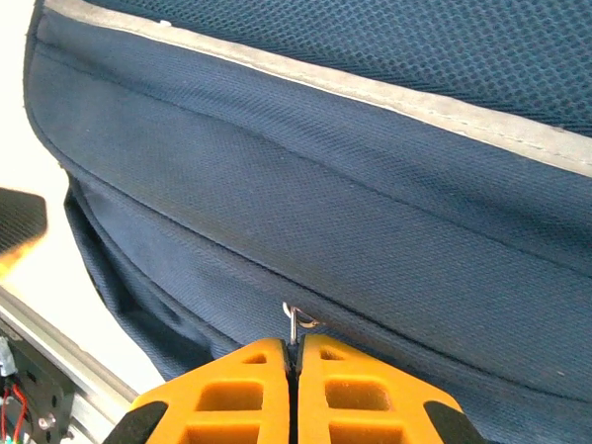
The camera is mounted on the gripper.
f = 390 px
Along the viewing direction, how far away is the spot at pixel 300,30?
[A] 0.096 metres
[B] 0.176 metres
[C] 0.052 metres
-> [A]
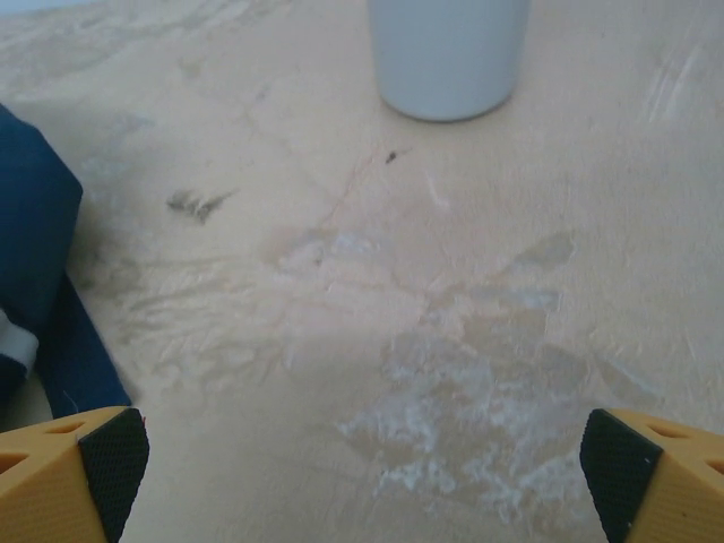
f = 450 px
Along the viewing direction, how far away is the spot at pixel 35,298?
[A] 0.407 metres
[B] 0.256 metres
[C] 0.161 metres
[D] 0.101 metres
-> [C]
